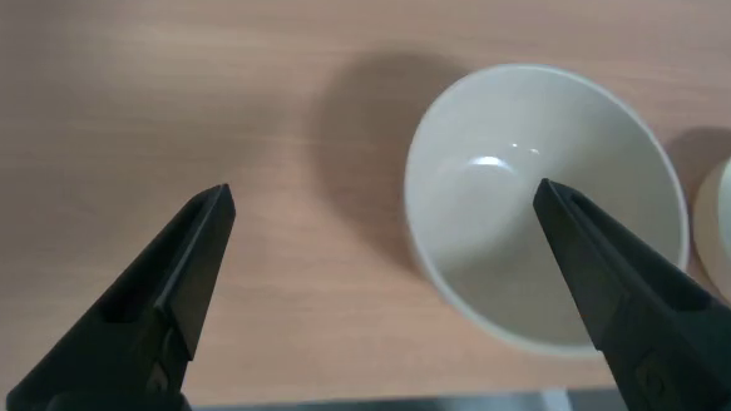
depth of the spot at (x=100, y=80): 23.0 cm.
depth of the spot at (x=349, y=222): 22.5 cm.
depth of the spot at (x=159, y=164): 21.9 cm.
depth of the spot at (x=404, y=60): 26.9 cm.
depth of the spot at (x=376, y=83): 26.0 cm.
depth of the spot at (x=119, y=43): 24.0 cm.
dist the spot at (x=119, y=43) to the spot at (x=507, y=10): 26.0 cm.
